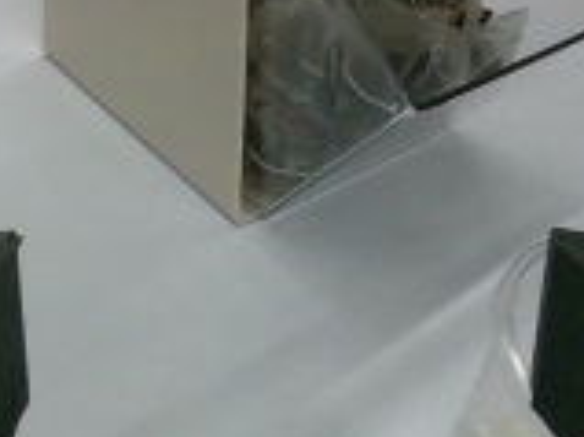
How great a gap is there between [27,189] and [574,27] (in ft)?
0.671

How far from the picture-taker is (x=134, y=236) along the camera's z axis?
26.5 centimetres

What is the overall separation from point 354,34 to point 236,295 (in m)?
0.089

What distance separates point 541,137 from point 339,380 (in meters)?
0.188

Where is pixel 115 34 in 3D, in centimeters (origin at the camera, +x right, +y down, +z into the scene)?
(-6.5, -6.8, 29.1)

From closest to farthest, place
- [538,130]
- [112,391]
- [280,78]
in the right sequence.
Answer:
[112,391] → [280,78] → [538,130]

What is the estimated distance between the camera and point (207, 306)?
25.0 cm

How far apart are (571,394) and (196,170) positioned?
0.672 ft

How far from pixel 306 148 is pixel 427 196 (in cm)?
8.1

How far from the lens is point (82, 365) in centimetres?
22.2

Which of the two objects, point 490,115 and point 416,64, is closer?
point 416,64

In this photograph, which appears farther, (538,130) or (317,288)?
(538,130)

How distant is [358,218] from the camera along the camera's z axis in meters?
0.301

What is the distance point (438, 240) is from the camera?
30.3 cm

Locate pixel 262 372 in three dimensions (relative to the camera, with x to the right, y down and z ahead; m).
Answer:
(-0.009, 0.046, 0.237)

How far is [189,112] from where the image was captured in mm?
276

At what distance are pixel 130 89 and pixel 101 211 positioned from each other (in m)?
0.053

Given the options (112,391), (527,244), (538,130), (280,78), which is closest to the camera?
(112,391)

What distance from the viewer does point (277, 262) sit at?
273mm

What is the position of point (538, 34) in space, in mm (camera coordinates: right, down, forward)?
(91, -68, 305)

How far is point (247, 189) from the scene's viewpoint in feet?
0.918

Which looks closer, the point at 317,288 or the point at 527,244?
the point at 317,288

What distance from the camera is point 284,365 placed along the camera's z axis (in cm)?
24.0
